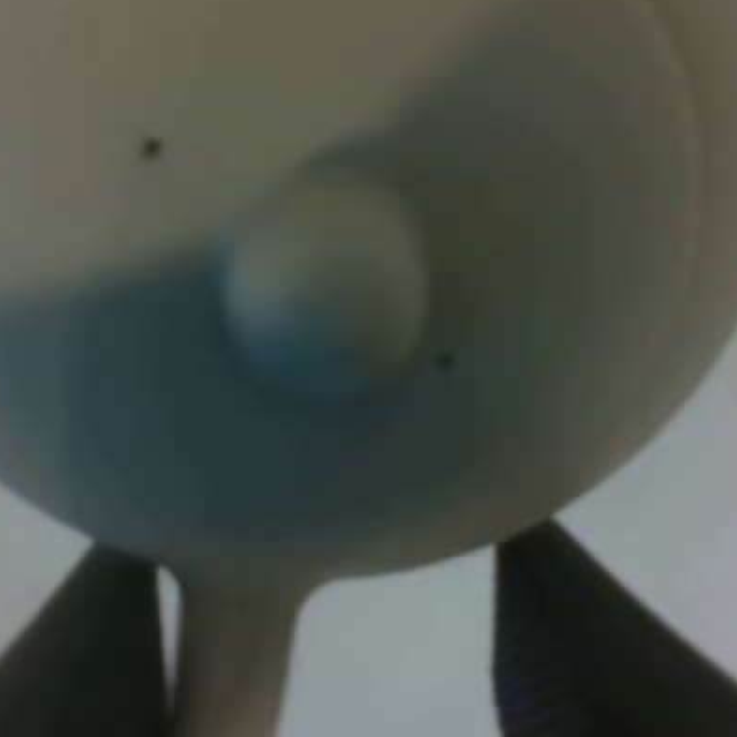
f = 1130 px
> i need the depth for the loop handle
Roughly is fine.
approx. 106 millimetres
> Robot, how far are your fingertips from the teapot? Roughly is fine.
approx. 53 millimetres
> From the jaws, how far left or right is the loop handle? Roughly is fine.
left by 9 millimetres
